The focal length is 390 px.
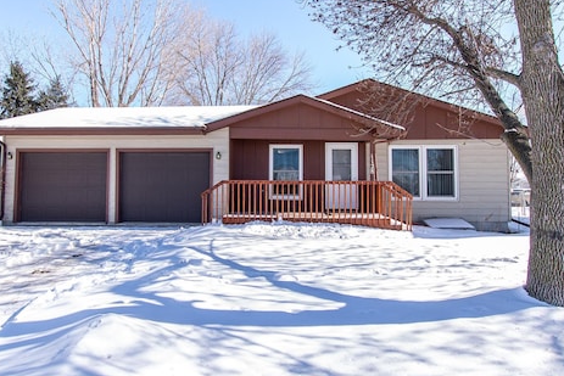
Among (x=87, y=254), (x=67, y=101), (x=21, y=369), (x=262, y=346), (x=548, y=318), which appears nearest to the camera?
(x=21, y=369)

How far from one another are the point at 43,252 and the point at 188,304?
4628mm

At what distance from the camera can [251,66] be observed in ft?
85.0

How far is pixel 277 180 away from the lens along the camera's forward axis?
32.9 feet

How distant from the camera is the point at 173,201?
1050cm

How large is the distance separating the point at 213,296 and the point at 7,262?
13.5 ft

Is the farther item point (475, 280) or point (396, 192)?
point (396, 192)

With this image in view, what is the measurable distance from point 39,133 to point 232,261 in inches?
288

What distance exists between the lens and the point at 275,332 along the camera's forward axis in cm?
314

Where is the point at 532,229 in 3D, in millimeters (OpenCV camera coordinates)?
(2507, 407, 4093)

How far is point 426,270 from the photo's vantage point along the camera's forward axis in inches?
210

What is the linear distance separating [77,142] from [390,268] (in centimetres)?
883

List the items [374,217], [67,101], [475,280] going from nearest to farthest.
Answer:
[475,280]
[374,217]
[67,101]

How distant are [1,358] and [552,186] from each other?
479cm

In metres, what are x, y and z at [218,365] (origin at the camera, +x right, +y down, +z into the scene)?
(-0.41, 1.15, 2.58)

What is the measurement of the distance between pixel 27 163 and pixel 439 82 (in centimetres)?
1034

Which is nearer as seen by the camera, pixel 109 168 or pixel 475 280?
pixel 475 280

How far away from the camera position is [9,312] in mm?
3853

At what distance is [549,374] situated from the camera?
267 cm

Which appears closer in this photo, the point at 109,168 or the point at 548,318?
the point at 548,318

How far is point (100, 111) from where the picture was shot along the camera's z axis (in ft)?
40.9

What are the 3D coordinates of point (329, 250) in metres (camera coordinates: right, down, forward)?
(0.78, 1.02, 6.61)

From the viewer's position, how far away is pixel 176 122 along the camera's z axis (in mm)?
10418
